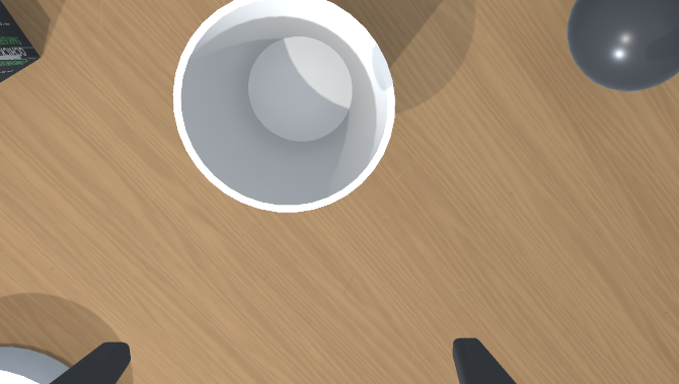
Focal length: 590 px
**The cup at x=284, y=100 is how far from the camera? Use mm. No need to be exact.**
320 mm.

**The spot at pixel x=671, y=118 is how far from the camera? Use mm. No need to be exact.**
324 mm.

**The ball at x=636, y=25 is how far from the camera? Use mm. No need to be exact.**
255 mm.

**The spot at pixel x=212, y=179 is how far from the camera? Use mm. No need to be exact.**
245 mm.

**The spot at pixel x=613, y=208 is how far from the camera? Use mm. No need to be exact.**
337 mm.

